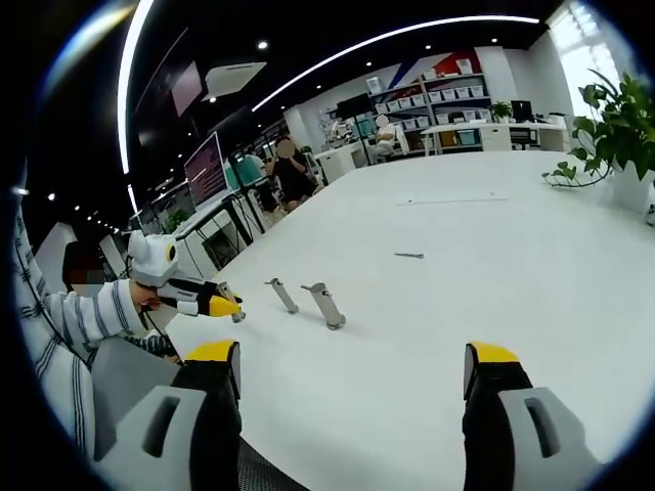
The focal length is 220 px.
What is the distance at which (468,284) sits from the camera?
0.247 meters

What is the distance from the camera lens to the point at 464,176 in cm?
58.2

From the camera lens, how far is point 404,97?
161.90 inches

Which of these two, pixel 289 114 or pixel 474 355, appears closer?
pixel 474 355

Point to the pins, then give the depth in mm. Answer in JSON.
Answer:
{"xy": [325, 304], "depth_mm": 250}

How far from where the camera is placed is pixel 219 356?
11.1 cm

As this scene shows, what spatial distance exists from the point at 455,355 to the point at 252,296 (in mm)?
370

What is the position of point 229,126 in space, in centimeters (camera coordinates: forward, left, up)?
(153.7, 101.4, 111.9)

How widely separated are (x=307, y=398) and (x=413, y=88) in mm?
5683

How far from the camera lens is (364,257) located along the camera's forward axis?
389 mm

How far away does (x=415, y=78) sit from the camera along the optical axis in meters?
3.819

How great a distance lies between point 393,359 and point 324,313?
0.328 feet

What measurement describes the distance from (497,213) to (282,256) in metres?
0.492

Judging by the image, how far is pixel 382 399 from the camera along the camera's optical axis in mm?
167

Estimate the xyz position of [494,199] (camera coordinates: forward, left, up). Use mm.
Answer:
(398, -349, 115)

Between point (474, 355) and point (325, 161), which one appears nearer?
point (474, 355)

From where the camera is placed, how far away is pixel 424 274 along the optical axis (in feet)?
0.970

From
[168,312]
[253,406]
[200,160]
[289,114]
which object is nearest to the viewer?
[253,406]
